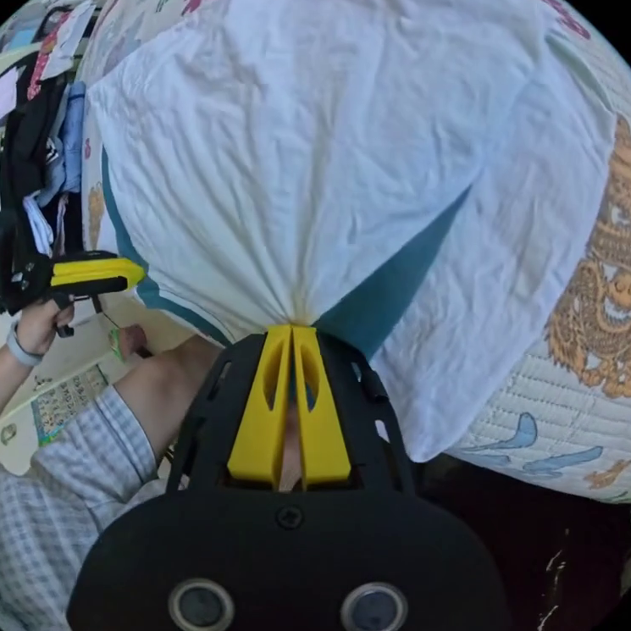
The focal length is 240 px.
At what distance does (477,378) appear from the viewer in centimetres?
9.2

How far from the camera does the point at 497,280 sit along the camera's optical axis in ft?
0.25

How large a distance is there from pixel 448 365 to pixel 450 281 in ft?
0.12

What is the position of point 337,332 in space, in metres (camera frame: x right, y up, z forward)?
(0.010, -0.008, 0.107)

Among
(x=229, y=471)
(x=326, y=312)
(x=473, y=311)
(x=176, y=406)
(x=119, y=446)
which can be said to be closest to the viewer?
(x=229, y=471)

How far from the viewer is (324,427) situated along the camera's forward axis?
0.222 feet

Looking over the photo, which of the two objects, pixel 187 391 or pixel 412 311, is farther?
pixel 187 391

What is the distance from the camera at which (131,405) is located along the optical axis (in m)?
0.19

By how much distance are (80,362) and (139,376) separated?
64.71 inches

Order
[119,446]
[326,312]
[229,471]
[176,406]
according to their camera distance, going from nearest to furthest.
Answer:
[229,471]
[326,312]
[119,446]
[176,406]

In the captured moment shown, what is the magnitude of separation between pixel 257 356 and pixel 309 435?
41mm

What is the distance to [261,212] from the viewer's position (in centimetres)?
10.8

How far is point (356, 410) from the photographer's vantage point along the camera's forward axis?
2.89 inches

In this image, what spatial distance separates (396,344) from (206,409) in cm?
8.5

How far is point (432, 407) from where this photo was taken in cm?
10.4

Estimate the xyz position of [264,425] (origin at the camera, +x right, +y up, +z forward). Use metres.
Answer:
(-0.015, -0.034, 0.067)

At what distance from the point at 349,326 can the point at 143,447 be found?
9.72 inches

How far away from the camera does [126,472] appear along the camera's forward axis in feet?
0.51

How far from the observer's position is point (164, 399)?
22.6 cm

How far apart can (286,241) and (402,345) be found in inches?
2.83

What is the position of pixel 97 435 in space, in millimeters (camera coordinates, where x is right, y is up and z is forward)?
(-218, -117, 153)

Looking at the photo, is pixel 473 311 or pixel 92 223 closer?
pixel 473 311
